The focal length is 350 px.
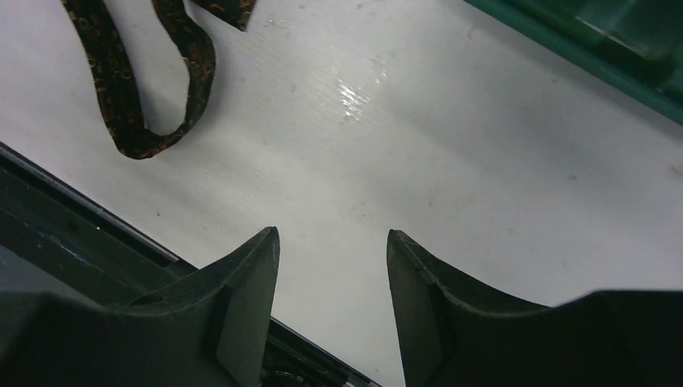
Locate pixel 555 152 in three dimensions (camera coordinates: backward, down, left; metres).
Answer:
(-0.215, -0.025, -0.134)

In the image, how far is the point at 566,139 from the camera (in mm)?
210

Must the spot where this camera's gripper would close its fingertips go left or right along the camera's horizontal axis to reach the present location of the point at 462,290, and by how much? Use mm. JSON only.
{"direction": "right", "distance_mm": 32}

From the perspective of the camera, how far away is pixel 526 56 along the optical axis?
195 mm

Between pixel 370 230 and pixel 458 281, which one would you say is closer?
pixel 458 281

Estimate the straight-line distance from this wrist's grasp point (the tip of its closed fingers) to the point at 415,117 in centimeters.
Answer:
11.6

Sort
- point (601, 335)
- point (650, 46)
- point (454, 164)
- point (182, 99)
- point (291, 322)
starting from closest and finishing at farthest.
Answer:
point (601, 335), point (650, 46), point (454, 164), point (182, 99), point (291, 322)

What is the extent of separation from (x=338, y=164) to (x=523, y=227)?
0.14 meters

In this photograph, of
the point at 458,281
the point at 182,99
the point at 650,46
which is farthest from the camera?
the point at 182,99

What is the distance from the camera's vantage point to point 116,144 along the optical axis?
0.26m

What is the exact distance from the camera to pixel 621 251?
23.4cm

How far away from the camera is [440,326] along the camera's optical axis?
0.07m

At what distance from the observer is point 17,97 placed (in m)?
0.31

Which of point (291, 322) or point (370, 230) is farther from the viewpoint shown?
point (291, 322)

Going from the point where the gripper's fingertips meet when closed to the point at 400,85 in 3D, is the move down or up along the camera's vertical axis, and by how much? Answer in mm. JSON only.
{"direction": "up", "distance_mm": 86}

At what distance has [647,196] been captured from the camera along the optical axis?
0.21m

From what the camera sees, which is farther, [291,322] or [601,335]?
[291,322]

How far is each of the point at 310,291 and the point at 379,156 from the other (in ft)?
0.51

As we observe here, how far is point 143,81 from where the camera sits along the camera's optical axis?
0.880 feet

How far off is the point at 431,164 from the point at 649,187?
5.13 inches

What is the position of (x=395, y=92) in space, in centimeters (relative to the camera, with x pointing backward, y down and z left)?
(-22.4, -6.4, -3.6)

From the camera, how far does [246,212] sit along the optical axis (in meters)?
0.30

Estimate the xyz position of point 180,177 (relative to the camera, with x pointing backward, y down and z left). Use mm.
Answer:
(-306, -13, 140)

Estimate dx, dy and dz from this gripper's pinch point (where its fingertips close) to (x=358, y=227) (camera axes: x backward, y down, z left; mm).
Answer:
(-132, 10, -19)

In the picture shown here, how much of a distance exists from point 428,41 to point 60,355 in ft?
0.71

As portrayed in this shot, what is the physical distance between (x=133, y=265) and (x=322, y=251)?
232 millimetres

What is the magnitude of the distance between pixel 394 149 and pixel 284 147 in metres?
0.08
